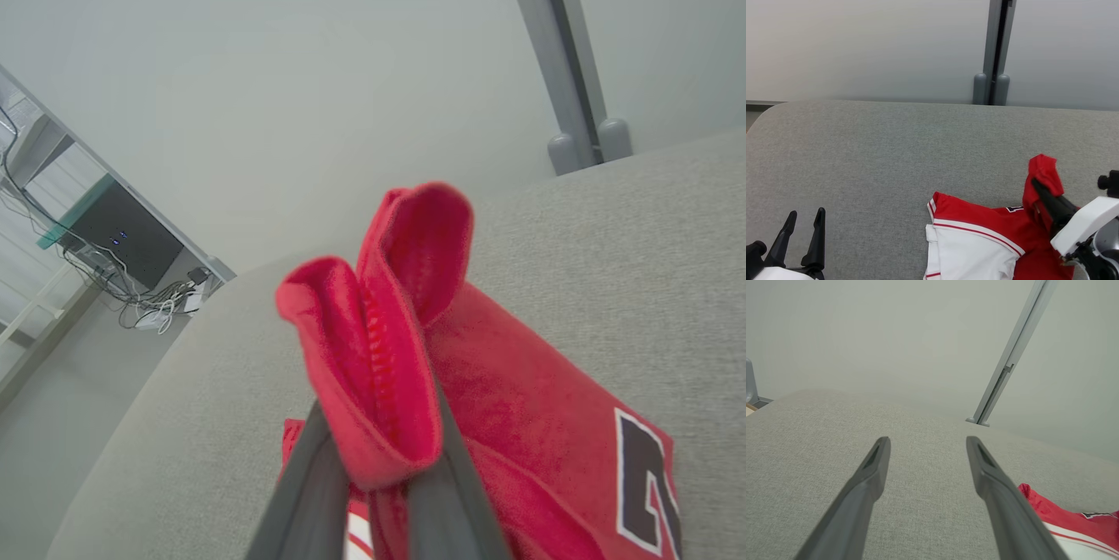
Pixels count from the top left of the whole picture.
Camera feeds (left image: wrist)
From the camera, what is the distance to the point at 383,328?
0.274ft

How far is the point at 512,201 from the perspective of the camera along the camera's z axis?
1.312 feet

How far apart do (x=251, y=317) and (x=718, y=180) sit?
0.469m

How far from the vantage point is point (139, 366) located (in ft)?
5.518

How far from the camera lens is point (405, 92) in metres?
0.689

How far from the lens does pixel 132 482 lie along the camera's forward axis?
1.376 ft

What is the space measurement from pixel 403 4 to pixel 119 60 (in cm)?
57.4

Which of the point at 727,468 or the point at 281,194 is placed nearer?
the point at 727,468

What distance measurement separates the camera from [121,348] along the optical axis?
5.804 ft

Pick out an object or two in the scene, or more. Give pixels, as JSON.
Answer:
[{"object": "red garment", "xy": [535, 417]}]

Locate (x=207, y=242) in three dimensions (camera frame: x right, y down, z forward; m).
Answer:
(-0.470, -0.103, 1.193)

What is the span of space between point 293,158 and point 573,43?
1.726 feet

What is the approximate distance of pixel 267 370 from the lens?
0.409m

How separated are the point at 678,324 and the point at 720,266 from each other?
46mm

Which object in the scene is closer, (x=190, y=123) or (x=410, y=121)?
(x=410, y=121)

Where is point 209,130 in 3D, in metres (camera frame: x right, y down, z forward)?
(-0.338, -0.307, 0.882)

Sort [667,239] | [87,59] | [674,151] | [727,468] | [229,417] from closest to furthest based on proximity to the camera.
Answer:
1. [727,468]
2. [667,239]
3. [674,151]
4. [229,417]
5. [87,59]

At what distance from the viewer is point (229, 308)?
596mm
